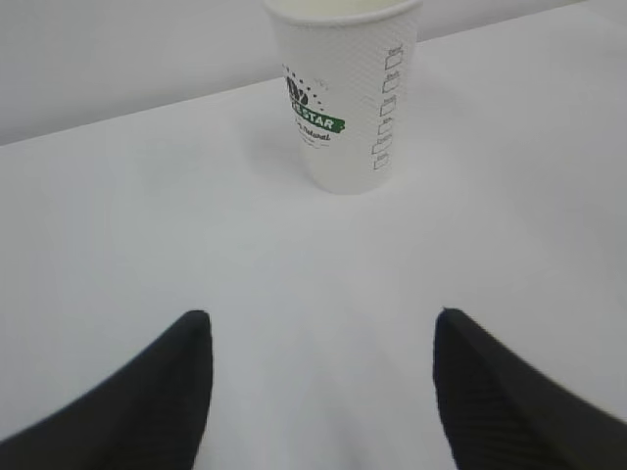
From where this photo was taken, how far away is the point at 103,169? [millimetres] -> 347
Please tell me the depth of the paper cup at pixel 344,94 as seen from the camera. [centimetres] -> 25.0
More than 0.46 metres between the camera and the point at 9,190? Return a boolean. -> False
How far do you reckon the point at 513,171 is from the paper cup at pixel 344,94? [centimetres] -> 13.3
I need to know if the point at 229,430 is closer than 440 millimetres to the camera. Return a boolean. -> True
